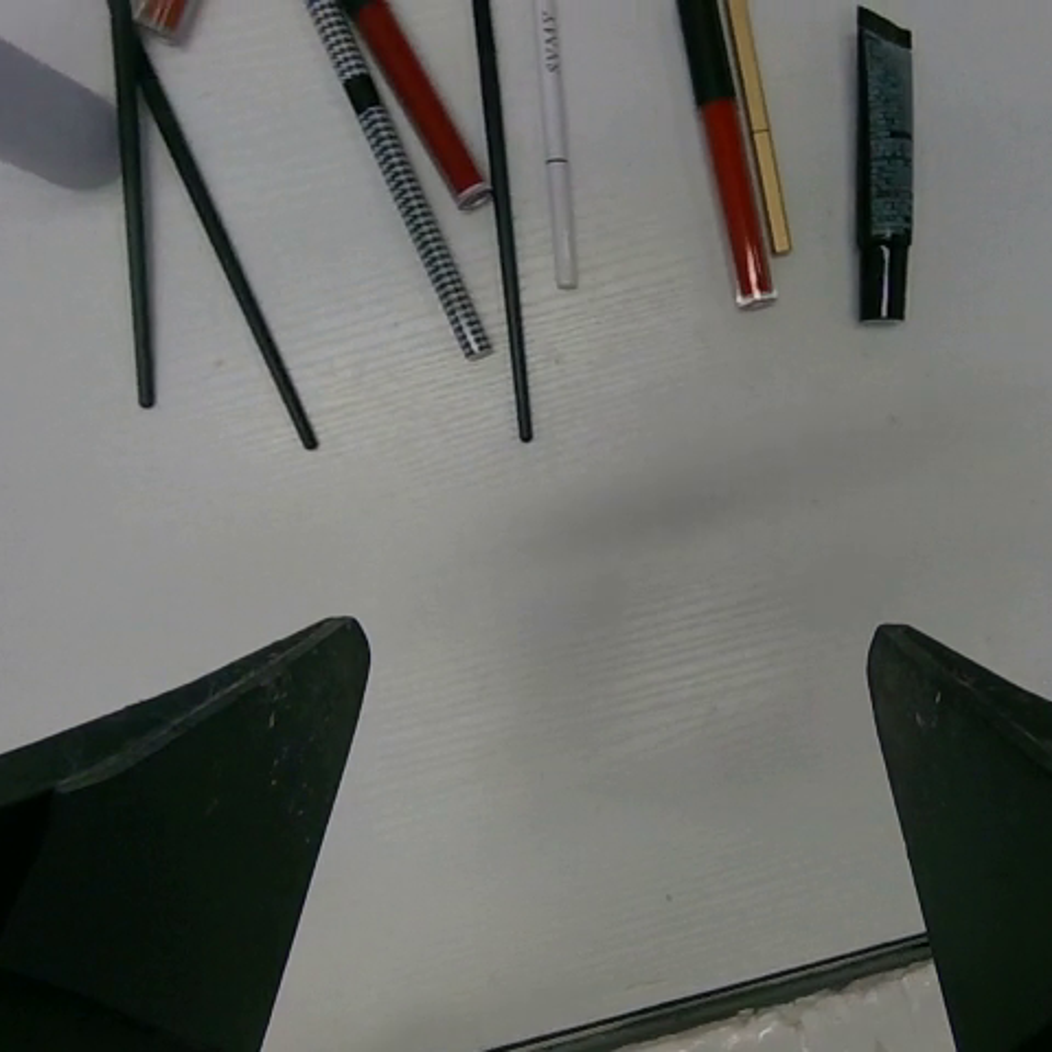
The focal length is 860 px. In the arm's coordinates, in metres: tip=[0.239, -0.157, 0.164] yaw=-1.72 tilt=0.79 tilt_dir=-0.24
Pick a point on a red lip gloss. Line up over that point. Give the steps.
Red lip gloss: at (713, 82)
Spot straight below the gripper: (593, 548)
Gap right in the image ≈ 0.038 m
Gap up in the image ≈ 0.151 m
Image right, in the arm's axes = (cos(yaw), sin(yaw)) = (cos(-1.72), sin(-1.72)) = (-0.149, -0.989)
Image up, in the arm's axes = (-sin(yaw), cos(yaw)) = (0.989, -0.149)
Move = gap right * image right + gap up * image up = 0.038 * (-0.149, -0.989) + 0.151 * (0.989, -0.149) = (0.144, -0.060) m
Goal = tip + move = (0.239, -0.157) + (0.144, -0.060) = (0.383, -0.217) m
Length of the move = sqrt(0.144^2 + (-0.060)^2) = 0.156 m
Lined up already (within 0.02 m)? 0.156 >= 0.02, so no
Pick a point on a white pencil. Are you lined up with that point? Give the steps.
White pencil: at (566, 196)
Spot straight below the gripper: (593, 548)
Gap right in the image ≈ -0.008 m
Gap up in the image ≈ 0.117 m
Image right, in the arm's axes = (cos(yaw), sin(yaw)) = (cos(-1.72), sin(-1.72)) = (-0.149, -0.989)
Image up, in the arm's axes = (-sin(yaw), cos(yaw)) = (0.989, -0.149)
Move = gap right * image right + gap up * image up = -0.008 * (-0.149, -0.989) + 0.117 * (0.989, -0.149) = (0.117, -0.010) m
Goal = tip + move = (0.239, -0.157) + (0.117, -0.010) = (0.356, -0.167) m
Length of the move = sqrt(0.117^2 + (-0.010)^2) = 0.117 m
Lined up (within 0.02 m)? 0.117 >= 0.02, so no
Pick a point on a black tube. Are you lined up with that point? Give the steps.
Black tube: at (884, 44)
Spot straight below the gripper: (593, 548)
Gap right in the image ≈ 0.092 m
Gap up in the image ≈ 0.162 m
Image right, in the arm's axes = (cos(yaw), sin(yaw)) = (cos(-1.72), sin(-1.72)) = (-0.149, -0.989)
Image up, in the arm's axes = (-sin(yaw), cos(yaw)) = (0.989, -0.149)
Move = gap right * image right + gap up * image up = 0.092 * (-0.149, -0.989) + 0.162 * (0.989, -0.149) = (0.147, -0.115) m
Goal = tip + move = (0.239, -0.157) + (0.147, -0.115) = (0.386, -0.272) m
Length of the move = sqrt(0.147^2 + (-0.115)^2) = 0.187 m
Lined up (within 0.02 m)? 0.187 >= 0.02, so no
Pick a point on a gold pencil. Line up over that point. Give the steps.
Gold pencil: at (761, 141)
Spot straight below the gripper: (593, 548)
Gap right in the image ≈ 0.056 m
Gap up in the image ≈ 0.135 m
Image right, in the arm's axes = (cos(yaw), sin(yaw)) = (cos(-1.72), sin(-1.72)) = (-0.149, -0.989)
Image up, in the arm's axes = (-sin(yaw), cos(yaw)) = (0.989, -0.149)
Move = gap right * image right + gap up * image up = 0.056 * (-0.149, -0.989) + 0.135 * (0.989, -0.149) = (0.125, -0.075) m
Goal = tip + move = (0.239, -0.157) + (0.125, -0.075) = (0.364, -0.232) m
Length of the move = sqrt(0.125^2 + (-0.075)^2) = 0.146 m
Lined up already (within 0.02 m)? 0.146 >= 0.02, so no
